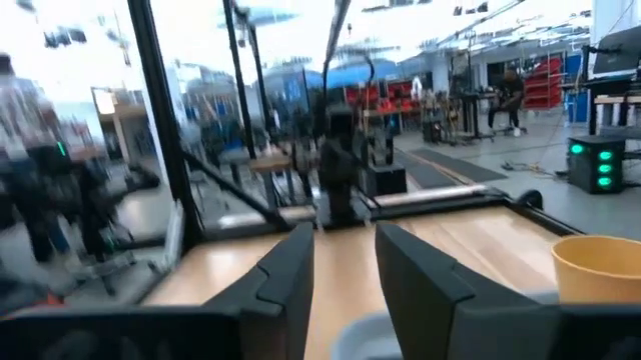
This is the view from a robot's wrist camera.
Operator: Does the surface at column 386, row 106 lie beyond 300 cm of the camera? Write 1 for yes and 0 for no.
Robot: 1
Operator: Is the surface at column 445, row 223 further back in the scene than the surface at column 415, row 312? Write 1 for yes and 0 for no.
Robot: 1
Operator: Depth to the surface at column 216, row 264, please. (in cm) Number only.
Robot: 65.2
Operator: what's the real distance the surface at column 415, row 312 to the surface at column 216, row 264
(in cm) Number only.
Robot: 63.5
